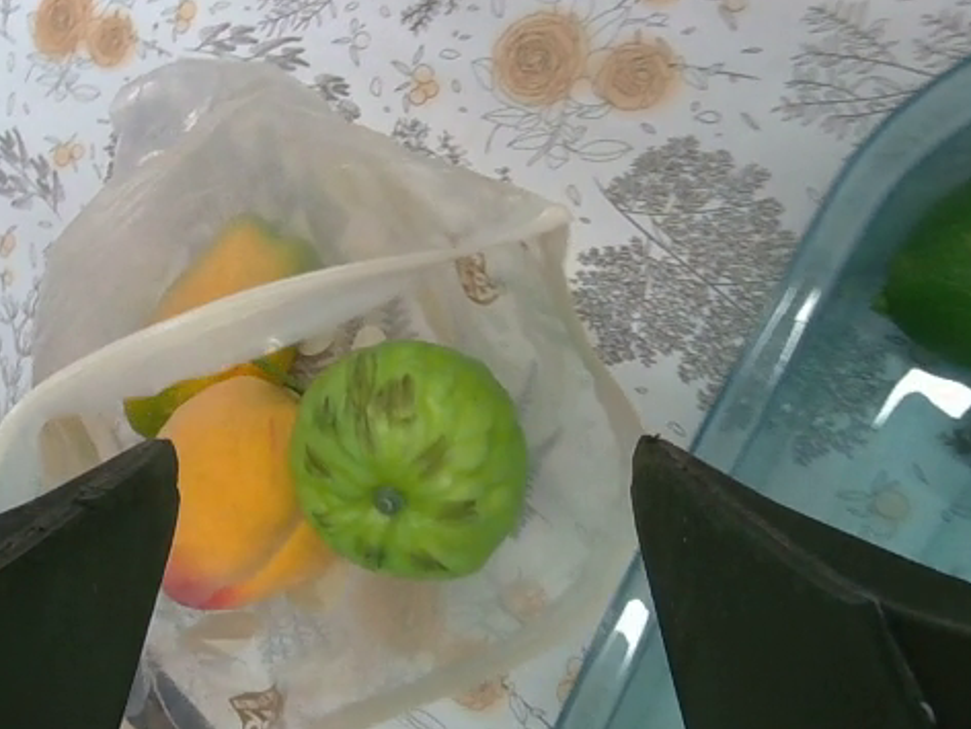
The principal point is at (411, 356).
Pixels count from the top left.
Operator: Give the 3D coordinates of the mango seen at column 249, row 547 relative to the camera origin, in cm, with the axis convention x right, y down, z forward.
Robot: [-5.3, 6.2, 26.3]
